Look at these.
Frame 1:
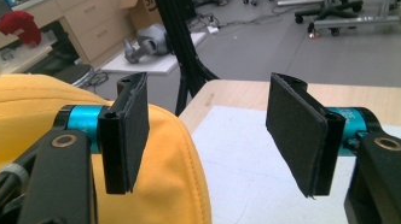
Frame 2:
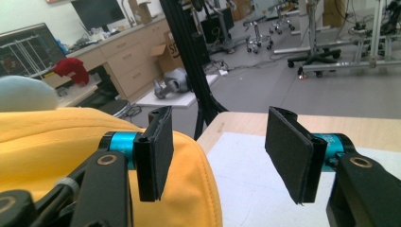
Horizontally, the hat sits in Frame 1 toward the left.
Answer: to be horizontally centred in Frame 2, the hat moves right.
